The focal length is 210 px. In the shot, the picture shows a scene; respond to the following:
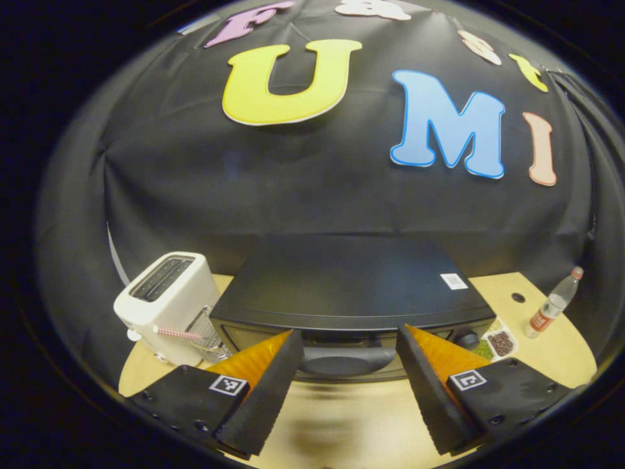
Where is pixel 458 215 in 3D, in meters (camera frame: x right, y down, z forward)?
(0.376, -0.057, 0.442)

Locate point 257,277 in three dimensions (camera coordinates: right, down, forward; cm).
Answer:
(-7.5, 6.4, 26.8)

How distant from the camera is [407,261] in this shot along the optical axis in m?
0.292

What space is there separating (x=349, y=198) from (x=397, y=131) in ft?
0.690

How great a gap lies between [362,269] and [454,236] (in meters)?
0.366

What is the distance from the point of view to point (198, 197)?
1.589ft

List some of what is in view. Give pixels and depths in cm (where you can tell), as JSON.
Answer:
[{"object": "electric oven", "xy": [349, 286], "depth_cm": 24.2}, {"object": "white toaster", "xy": [165, 303]}, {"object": "wooden table", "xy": [342, 430]}]

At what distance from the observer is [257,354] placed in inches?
4.15

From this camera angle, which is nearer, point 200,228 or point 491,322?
point 491,322

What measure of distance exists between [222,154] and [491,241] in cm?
79.6

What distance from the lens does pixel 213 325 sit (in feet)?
0.667

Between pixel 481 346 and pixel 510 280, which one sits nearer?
pixel 481 346

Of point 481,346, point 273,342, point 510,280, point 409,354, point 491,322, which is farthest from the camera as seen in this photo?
point 510,280

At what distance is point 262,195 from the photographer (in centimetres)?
47.2

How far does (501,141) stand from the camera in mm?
331

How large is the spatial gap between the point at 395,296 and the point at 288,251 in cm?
18.7

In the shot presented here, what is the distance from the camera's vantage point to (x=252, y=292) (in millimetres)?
238

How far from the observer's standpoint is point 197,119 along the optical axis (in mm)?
395
